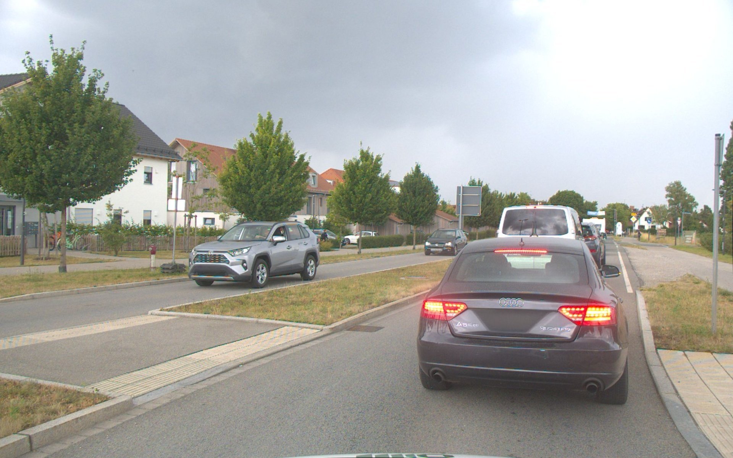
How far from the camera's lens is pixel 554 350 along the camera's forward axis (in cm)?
461

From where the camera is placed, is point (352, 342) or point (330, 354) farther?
point (352, 342)

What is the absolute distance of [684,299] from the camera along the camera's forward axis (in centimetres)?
1213

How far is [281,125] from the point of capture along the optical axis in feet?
99.9

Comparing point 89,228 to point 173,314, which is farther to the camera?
point 89,228

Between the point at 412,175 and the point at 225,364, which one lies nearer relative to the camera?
the point at 225,364

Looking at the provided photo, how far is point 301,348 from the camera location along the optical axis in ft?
26.3

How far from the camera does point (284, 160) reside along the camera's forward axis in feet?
97.1

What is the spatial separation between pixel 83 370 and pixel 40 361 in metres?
0.77

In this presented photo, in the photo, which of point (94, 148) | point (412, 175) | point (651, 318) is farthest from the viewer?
point (412, 175)

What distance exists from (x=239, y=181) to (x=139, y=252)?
10145 mm

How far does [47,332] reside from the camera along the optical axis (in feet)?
28.3

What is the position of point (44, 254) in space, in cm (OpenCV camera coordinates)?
(-1644, 141, 3093)

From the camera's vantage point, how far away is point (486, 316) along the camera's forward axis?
191 inches

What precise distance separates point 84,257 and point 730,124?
70.1 meters

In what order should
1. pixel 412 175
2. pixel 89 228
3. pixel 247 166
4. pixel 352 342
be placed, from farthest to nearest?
pixel 412 175 → pixel 89 228 → pixel 247 166 → pixel 352 342

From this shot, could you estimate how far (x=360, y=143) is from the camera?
137 feet

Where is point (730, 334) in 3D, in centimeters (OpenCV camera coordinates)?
(481, 140, 829)

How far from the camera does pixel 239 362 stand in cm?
702

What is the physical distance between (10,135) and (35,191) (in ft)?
5.48

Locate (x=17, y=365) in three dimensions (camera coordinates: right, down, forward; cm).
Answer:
(-380, 143, 659)

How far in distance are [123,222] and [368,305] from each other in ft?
111

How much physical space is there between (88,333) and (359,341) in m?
3.81
